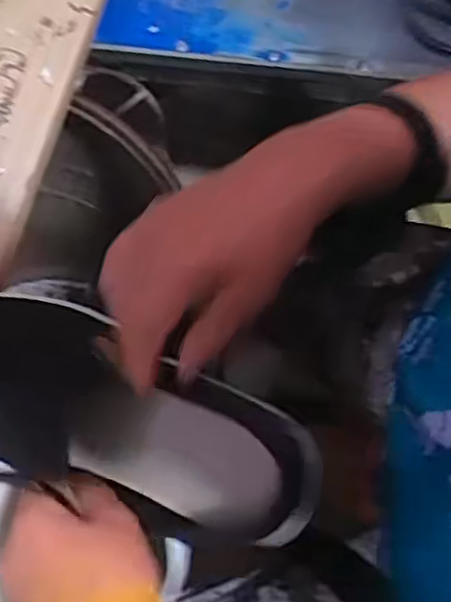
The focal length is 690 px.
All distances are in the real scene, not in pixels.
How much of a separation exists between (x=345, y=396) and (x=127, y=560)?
30.5 centimetres

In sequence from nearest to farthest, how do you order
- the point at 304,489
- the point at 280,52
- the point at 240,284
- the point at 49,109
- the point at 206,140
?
1. the point at 240,284
2. the point at 304,489
3. the point at 49,109
4. the point at 280,52
5. the point at 206,140

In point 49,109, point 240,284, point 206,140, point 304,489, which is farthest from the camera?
point 206,140

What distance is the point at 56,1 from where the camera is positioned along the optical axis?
0.577 metres

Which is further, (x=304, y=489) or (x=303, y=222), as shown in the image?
(x=304, y=489)

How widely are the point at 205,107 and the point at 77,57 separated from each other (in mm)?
550

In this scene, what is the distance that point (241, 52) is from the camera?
62.5 centimetres

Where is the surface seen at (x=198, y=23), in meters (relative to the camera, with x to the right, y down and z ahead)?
(-0.026, -0.264, 0.632)

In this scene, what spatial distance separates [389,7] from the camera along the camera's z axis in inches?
25.41

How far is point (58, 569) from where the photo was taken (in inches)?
12.95

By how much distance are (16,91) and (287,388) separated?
34.0cm

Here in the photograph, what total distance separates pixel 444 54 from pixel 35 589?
1.811ft

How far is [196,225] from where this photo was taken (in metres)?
0.333

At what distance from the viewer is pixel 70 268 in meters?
1.127

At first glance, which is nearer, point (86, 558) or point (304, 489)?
point (86, 558)

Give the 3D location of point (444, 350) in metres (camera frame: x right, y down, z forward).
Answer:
(0.114, 0.025, 0.370)

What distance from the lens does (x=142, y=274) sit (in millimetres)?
336

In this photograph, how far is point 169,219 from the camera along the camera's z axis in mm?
343

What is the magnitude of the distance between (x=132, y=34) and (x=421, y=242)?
1.065 feet

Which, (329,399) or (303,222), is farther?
(329,399)

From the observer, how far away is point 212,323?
12.91 inches

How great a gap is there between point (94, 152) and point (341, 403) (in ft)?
1.156

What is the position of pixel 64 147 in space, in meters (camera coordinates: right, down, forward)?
(-0.168, -0.160, 0.699)
